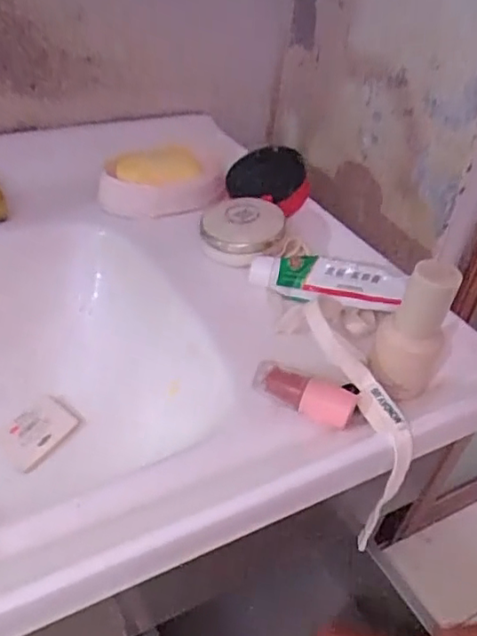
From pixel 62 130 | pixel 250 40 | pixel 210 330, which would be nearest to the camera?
pixel 210 330

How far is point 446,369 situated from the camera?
1.325ft

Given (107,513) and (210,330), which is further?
(210,330)

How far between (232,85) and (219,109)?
2.03 inches

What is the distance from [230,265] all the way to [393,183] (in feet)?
0.60

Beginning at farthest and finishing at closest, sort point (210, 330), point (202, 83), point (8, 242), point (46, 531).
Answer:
point (202, 83) > point (8, 242) > point (210, 330) > point (46, 531)

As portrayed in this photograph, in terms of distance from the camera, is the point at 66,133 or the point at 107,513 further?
the point at 66,133

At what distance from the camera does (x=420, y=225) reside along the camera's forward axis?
0.54m

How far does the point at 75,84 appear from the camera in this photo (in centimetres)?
55.3

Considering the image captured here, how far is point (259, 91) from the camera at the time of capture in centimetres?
69.7

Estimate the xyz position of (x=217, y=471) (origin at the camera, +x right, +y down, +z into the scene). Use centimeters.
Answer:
(-1.2, 8.8, 32.3)

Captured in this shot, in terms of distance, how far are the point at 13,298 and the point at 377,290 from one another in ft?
1.03

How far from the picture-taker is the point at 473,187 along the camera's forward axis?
1.627ft

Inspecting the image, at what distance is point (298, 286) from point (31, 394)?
25.6cm

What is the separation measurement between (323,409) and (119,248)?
256mm

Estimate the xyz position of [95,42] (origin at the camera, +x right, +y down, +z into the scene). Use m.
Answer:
(-0.134, -0.257, 0.544)

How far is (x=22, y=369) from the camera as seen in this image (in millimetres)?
507

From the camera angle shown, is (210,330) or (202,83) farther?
(202,83)

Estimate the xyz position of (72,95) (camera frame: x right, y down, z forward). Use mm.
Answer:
(-160, -213, 556)

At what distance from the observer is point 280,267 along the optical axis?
0.46 meters

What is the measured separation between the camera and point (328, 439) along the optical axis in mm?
347

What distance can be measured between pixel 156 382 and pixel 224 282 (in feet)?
0.32

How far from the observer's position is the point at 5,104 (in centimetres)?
53.2
